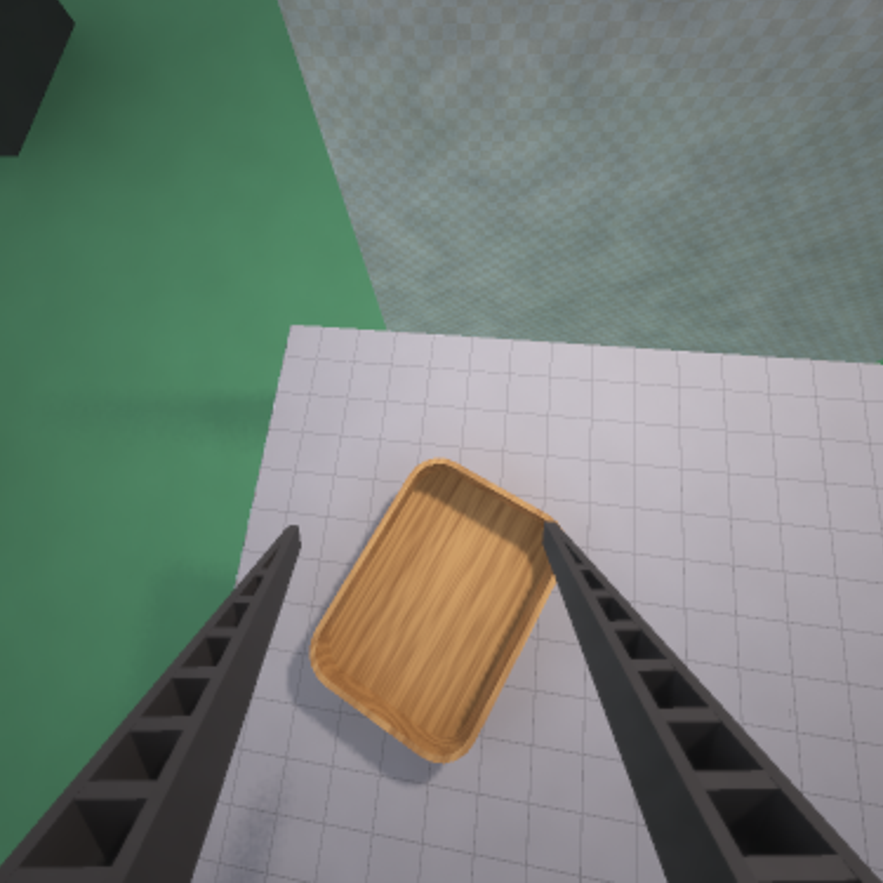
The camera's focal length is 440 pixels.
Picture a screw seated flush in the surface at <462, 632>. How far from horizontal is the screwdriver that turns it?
About 90°.
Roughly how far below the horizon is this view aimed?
About 76°.
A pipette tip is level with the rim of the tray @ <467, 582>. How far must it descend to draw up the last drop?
About 3.7 centimetres.
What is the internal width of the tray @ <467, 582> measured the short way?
About 13.6 centimetres.
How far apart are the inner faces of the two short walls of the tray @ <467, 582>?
About 19.5 centimetres.
